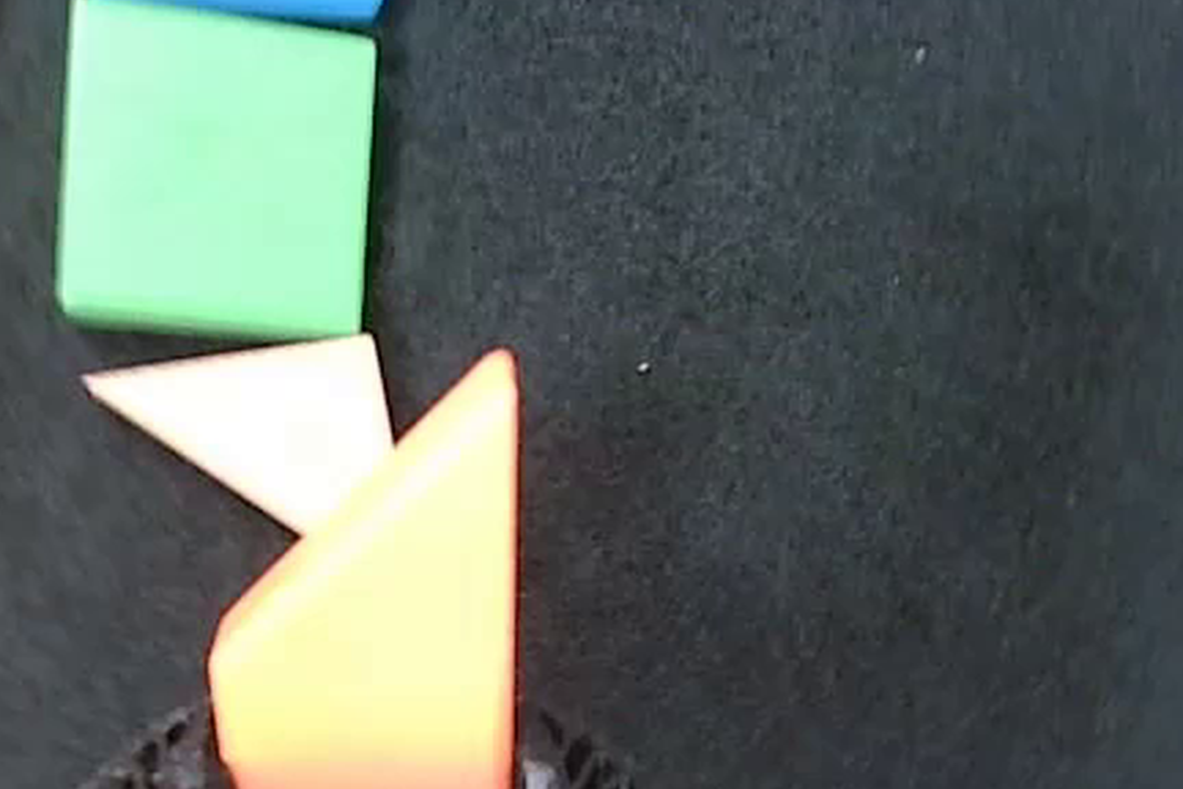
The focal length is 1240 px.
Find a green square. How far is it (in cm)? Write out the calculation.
Position in the image: (220, 168)
Edge pixels: (206, 329), (224, 17)
Apparent span = √((224 - 206)² + (329 - 17)²) = 313 px
True span ≈ 3.7 cm
Distance from the camera = focal length · true span / apparent span = 1240 · 3.7 / 313 = 14.7 cm
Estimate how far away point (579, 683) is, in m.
0.17
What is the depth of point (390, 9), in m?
0.16
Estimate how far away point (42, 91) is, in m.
0.15
